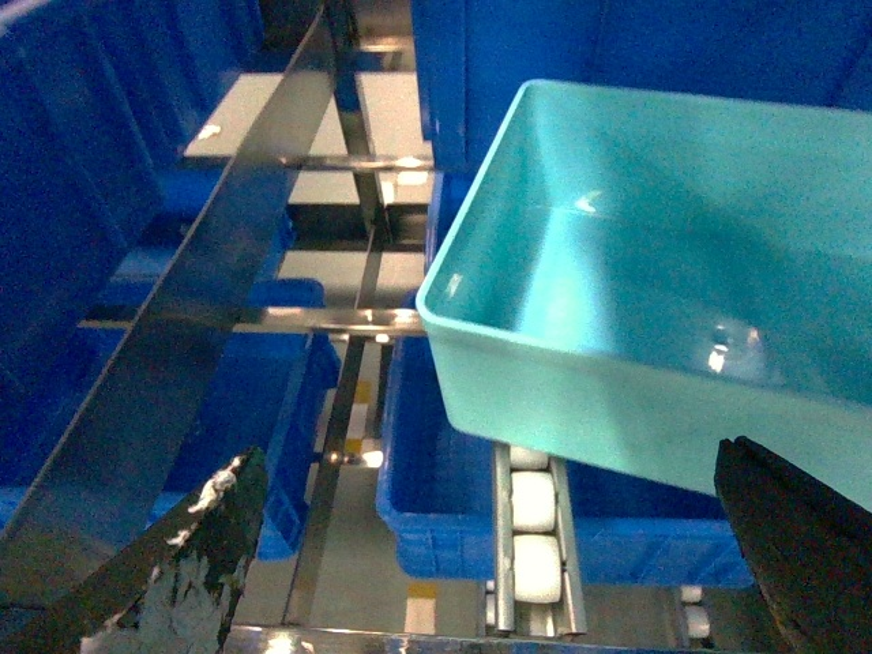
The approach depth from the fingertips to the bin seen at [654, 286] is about 26.7 cm.
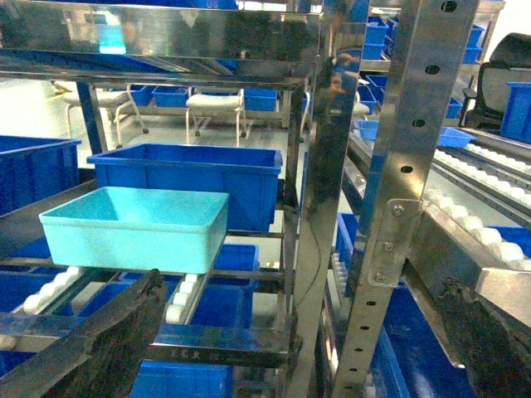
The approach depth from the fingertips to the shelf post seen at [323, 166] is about 22.8 cm.
